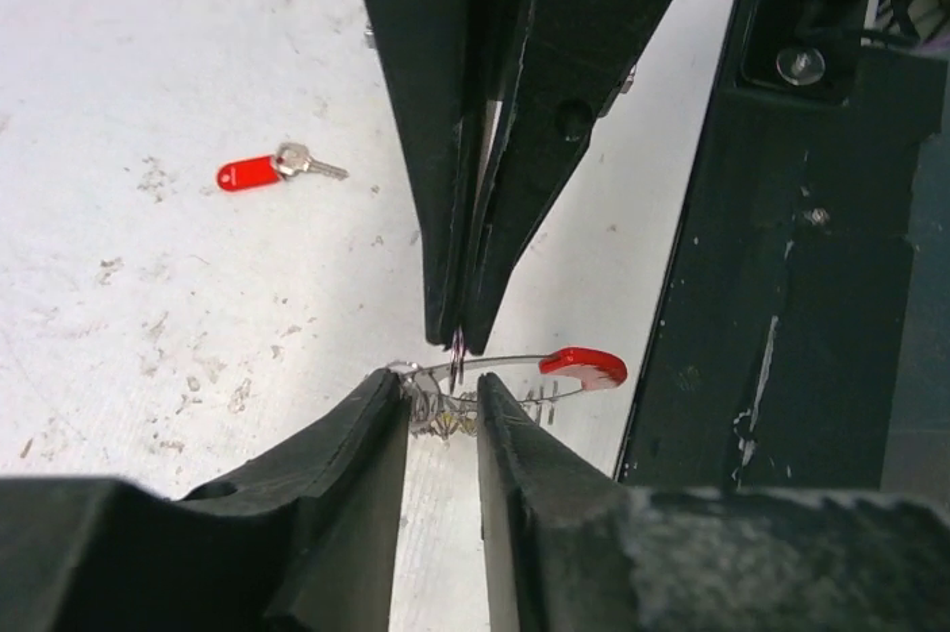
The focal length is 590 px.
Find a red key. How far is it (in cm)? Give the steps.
Location: (247, 173)
Endpoints: (216, 180), (274, 168)
Size in the image = sqrt((274 - 216)^2 + (180 - 168)^2) = 59 px
Real size: about 4.1 cm
Depth = focal length * real size / size in the image = 590 * 4.1 / 59 = 41.0 cm
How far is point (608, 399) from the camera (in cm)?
34.1
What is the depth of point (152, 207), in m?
0.401
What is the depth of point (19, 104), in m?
0.434
